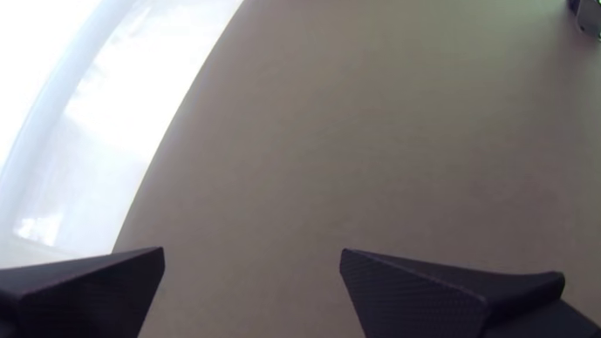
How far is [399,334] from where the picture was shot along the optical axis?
72 millimetres

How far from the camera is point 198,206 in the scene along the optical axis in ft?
1.291

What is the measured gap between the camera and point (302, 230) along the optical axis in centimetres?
32.7

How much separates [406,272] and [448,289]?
0.65 inches

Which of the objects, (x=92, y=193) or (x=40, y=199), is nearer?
(x=40, y=199)

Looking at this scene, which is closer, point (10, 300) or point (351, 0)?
point (10, 300)

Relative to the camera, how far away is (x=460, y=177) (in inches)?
11.22

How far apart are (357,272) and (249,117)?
0.354 meters

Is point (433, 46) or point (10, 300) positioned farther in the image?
point (433, 46)

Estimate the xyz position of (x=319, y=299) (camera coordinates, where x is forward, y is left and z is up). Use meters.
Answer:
(0.288, -0.023, -0.132)

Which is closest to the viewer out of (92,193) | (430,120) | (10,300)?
(10,300)

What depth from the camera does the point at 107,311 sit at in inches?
2.37

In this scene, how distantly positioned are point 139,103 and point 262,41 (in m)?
0.274

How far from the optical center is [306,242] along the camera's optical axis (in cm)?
31.9

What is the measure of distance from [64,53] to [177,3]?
0.274m

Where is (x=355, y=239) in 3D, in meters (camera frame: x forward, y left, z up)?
(0.302, -0.058, -0.071)

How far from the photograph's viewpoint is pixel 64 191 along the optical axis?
0.429 metres

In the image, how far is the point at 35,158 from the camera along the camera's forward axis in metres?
0.370

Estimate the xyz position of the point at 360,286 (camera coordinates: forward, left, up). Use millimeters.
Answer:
(97, -22, -40)

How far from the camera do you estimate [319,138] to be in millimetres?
367

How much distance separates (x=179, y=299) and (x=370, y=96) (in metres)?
0.357

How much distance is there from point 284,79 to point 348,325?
13.16 inches

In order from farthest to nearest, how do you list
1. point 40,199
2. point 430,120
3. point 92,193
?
point 92,193 → point 40,199 → point 430,120
